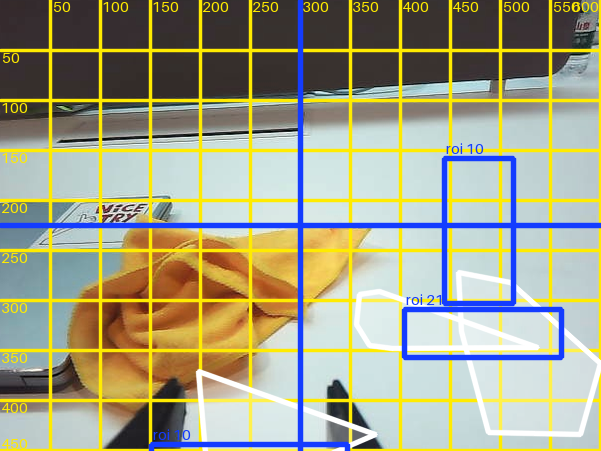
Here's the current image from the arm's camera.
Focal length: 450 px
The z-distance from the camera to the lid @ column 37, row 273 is 358 millimetres.
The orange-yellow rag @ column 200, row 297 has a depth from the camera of 306 millimetres.
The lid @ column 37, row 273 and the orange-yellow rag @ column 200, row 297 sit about 150 millimetres from each other.
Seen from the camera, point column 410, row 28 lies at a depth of 683 millimetres.
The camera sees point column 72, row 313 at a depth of 284 millimetres.
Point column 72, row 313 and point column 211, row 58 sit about 544 millimetres from each other.
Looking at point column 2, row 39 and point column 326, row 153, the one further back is point column 2, row 39.
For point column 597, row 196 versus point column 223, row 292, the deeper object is point column 597, row 196.
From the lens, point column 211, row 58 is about 722 millimetres away.
